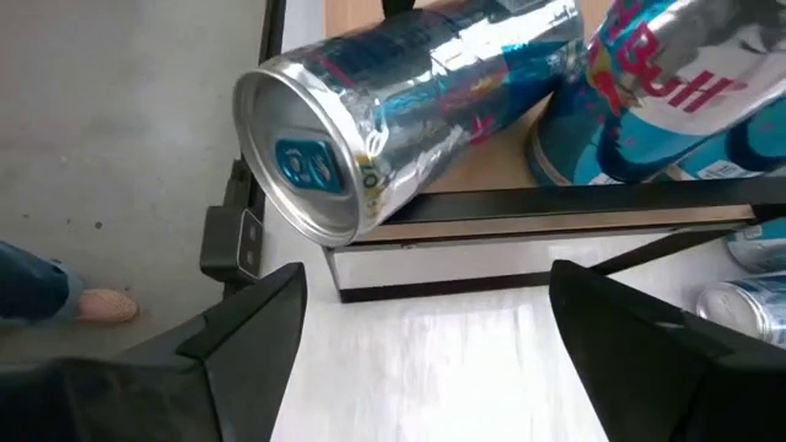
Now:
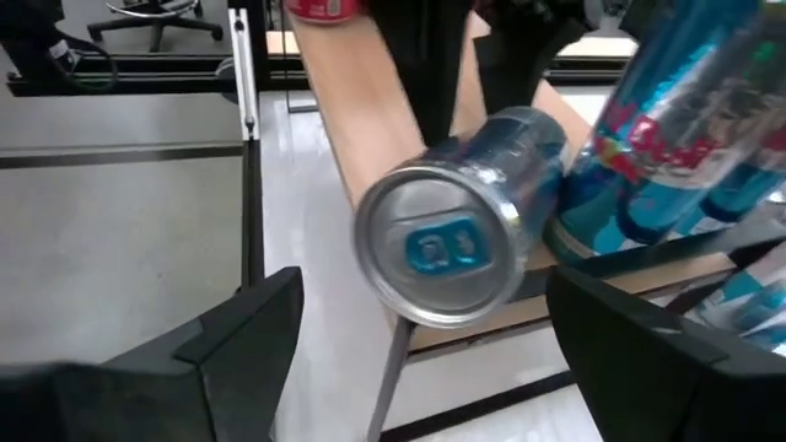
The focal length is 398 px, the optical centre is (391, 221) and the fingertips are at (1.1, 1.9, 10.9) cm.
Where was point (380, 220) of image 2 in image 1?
[261, 115]
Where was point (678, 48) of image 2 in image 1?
out of view
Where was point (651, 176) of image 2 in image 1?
[634, 108]
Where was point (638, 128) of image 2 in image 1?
[636, 41]
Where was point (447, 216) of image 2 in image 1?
[307, 134]
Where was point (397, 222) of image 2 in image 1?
[272, 124]
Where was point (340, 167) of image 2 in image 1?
[326, 19]
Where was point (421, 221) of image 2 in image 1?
[287, 131]
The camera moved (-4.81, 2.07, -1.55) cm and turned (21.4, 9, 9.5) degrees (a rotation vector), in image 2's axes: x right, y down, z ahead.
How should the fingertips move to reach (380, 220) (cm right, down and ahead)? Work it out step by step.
Match in image 1: (261, 115)
Lens distortion: small
Without the rotation = (261, 115) rotated by (-21.4, -9, -9.5) degrees = (186, 293)
Shift in x = 186 - 380 = -194 px
Pixels from centre = 186 - 391 = -205 px
Depth = (focal length * move right - pixels from centre * move ahead) / shift = (398 * (-4.81) - (-205) * (-1.55)) / (-194) = (-1914.38 - 317.75) / (-194) = -2232.13 / (-194) = 11.5 cm
Right of the camera = (x - centre x) * depth / focal length = (380 - 391) * 11.5 / 398 = -0.3 cm
Down from the camera = (y - centre y) * depth / focal length = (220 - 221) * 11.5 / 398 = 0.0 cm
From the fingertips = (right, down, depth) - fingertips = (-0.3, 0.0, 11.5) - (1.1, 1.9, 10.9) = (-1.4, -1.9, 0.6) cm
Would closing now pinch that exact spot? maybe
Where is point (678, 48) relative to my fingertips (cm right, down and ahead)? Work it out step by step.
Match in image 1: out of view, so can't triangulate
Depth by eye: about 12.8 cm
Right of the camera: about 9.4 cm
Down from the camera: about -5.6 cm
From the fingertips = (right, down, depth) - fingertips = (9.4, -5.6, 12.8) - (1.1, 1.9, 10.9) = (8.3, -7.5, 1.9) cm
Would closing now pinch that exact spot? no
